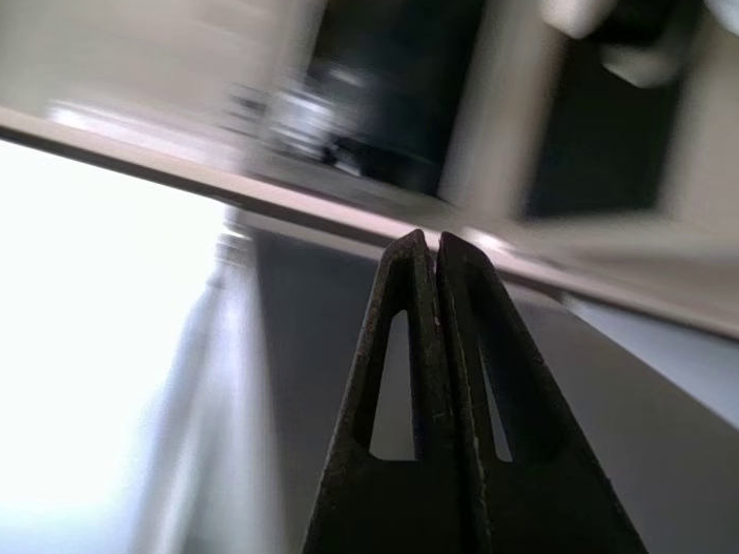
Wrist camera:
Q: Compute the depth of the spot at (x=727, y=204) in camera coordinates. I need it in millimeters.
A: Estimated at 510 mm.
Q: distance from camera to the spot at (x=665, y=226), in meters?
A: Depth: 0.567 m.
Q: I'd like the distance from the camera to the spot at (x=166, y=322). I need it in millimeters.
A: Approximately 650 mm.
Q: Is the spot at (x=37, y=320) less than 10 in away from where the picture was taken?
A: nope
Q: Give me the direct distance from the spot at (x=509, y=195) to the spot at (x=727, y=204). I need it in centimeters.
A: Around 35.5 cm, point to point.
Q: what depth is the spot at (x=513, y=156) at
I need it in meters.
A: Estimated at 0.857 m.
